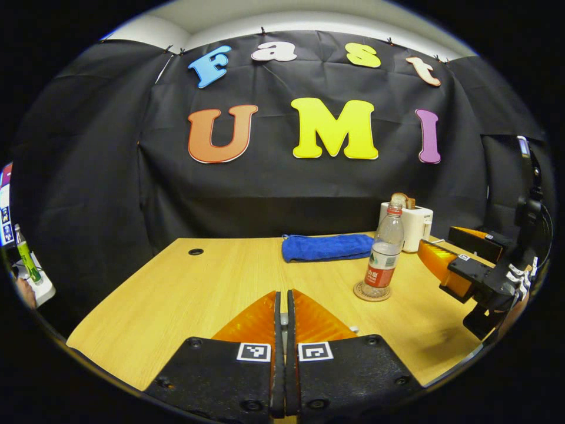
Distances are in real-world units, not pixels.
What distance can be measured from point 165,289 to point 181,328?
153 mm

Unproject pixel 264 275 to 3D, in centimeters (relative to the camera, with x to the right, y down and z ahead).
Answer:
(-4.6, 18.7, 45.8)

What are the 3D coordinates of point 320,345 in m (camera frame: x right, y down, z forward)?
(0.017, 0.070, 0.065)

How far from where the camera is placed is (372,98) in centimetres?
60.7

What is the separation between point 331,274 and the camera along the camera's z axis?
45.9cm

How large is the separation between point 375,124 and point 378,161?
0.586 feet

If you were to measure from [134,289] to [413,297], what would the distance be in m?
0.652

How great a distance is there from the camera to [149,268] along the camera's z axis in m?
0.424

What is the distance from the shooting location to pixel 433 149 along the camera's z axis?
23.55 inches

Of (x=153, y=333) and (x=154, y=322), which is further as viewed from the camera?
(x=154, y=322)

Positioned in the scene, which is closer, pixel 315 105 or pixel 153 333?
pixel 153 333

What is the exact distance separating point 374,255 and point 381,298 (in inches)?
4.78

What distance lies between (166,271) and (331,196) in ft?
2.065

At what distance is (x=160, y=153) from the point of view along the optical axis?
65.4cm

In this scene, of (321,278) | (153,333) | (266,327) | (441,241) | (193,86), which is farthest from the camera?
(193,86)

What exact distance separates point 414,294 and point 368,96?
0.843 metres

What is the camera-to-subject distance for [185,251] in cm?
58.0

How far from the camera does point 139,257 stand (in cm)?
64.7

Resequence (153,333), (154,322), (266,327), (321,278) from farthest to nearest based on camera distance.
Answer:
1. (321,278)
2. (154,322)
3. (153,333)
4. (266,327)

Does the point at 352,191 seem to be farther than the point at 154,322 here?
Yes

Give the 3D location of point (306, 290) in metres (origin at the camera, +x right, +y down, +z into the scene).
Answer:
(0.055, 0.202, 0.391)

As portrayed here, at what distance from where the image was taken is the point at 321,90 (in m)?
0.624

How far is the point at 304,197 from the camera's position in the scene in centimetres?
70.1
